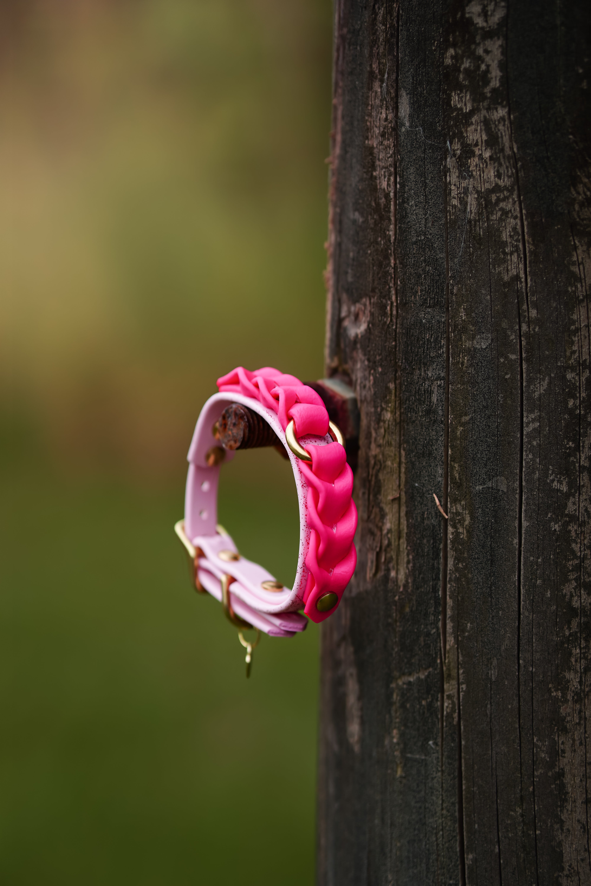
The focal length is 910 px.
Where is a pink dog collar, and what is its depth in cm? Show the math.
Location: (313, 500)
Edges: (268, 367), (281, 635)
Size in pixels = sqrt((281 - 268)^2 + (635 - 367)^2) = 268 px
Real size ≈ 9.9 cm
Depth = focal length * real size / size in pixels = 910 * 9.9 / 268 = 33.6 cm
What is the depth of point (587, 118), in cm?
30.6
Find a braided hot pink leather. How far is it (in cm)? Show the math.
Location: (314, 477)
Edges: (276, 369), (336, 607)
Size in pixels = sqrt((336 - 276)^2 + (607 - 369)^2) = 245 px
Real size ≈ 8.8 cm
Depth = focal length * real size / size in pixels = 910 * 8.8 / 245 = 32.7 cm
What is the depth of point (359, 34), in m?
0.35
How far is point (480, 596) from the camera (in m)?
0.33
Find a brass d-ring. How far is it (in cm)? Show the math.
Location: (300, 448)
Edges: (287, 443), (342, 435)
Size in pixels = sqrt((342 - 287)^2 + (443 - 435)^2) = 56 px
Real size ≈ 2.0 cm
Depth = focal length * real size / size in pixels = 910 * 2.0 / 56 = 32.5 cm
